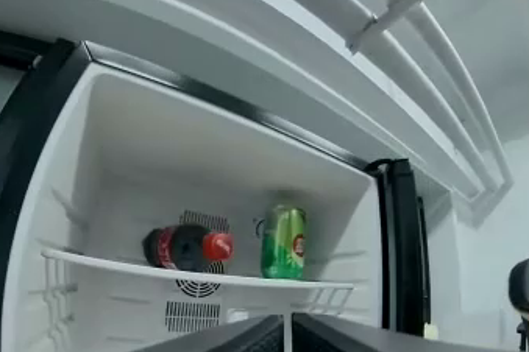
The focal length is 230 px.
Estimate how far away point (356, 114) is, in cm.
116.0
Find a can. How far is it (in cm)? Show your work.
Location: (283, 242)
Opposite edges: (263, 240), (305, 243)
Apparent span = sqrt((305 - 263)^2 + (243 - 240)^2) = 42 px
Real span ≈ 6.1 cm
Distance = focal length * real span / apparent span = 230 * 6.1 / 42 = 33.4 cm
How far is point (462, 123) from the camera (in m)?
1.364
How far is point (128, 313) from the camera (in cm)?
28.1
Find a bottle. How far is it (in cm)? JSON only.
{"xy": [184, 245], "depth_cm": 23.5}
